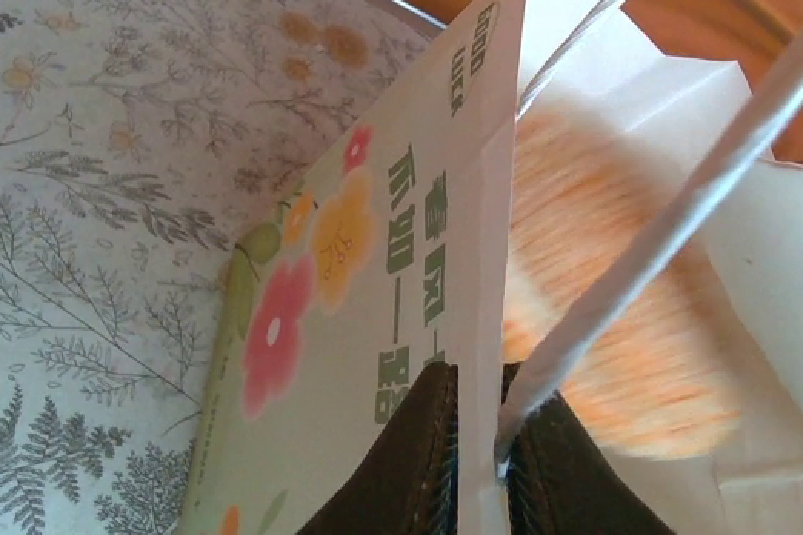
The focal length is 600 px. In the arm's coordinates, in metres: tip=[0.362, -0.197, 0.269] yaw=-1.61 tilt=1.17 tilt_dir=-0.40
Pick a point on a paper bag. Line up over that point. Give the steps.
Paper bag: at (369, 277)
Going straight down, the gripper lands at: (112, 506)
Offset right in the picture ~ 0.022 m
Offset up in the picture ~ 0.054 m
Picture right, in the arm's axes = (cos(yaw), sin(yaw)) = (cos(-1.61), sin(-1.61)) = (-0.039, -0.999)
Picture up, in the arm's axes = (-sin(yaw), cos(yaw)) = (0.999, -0.039)
Move = offset right * picture right + offset up * picture up = 0.022 * (-0.039, -0.999) + 0.054 * (0.999, -0.039) = (0.053, -0.024) m
New position = tip + move = (0.362, -0.197) + (0.053, -0.024) = (0.415, -0.221) m
Distance to move = sqrt(0.053**2 + (-0.024)**2) = 0.058 m
Lined up before moving (within 0.02 m)? 0.058 >= 0.02, so no
